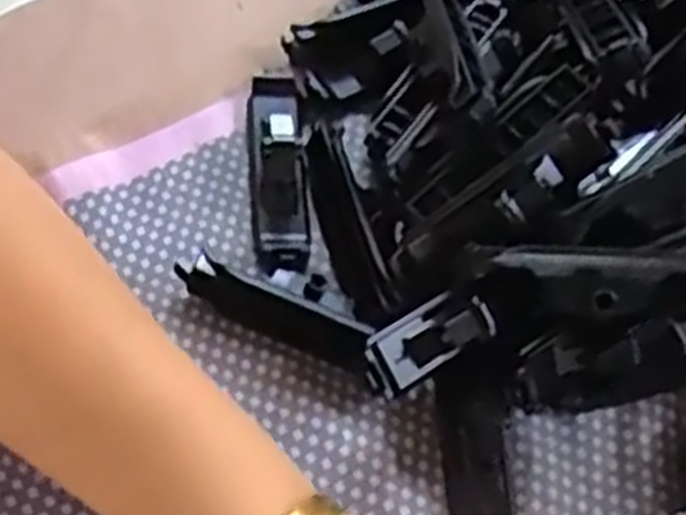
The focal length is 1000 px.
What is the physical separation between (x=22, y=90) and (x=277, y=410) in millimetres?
144

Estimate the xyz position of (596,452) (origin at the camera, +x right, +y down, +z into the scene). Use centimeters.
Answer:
(7.5, 5.9, 32.0)

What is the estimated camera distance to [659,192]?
0.305m

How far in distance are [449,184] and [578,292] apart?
0.053 m

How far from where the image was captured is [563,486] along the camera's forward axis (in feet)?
1.025

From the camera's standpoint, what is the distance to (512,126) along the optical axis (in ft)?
1.105

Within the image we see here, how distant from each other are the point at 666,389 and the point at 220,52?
0.621 feet

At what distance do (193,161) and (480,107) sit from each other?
0.097 meters

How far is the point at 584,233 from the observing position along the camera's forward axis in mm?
299

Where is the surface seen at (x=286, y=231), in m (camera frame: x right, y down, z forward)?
(-0.019, -0.009, 0.332)

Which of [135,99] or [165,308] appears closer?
[165,308]

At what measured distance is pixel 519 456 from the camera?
1.026ft

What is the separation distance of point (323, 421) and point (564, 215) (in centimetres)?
9.3

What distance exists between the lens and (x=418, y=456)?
30.8 centimetres

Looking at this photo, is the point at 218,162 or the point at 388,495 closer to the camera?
the point at 388,495

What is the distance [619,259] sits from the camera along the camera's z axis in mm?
301

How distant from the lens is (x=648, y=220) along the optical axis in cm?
30.5

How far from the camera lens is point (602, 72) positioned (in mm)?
341

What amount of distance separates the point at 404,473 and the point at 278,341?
0.181 feet

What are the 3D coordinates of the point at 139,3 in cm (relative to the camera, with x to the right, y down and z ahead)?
(-7.7, -9.6, 36.8)
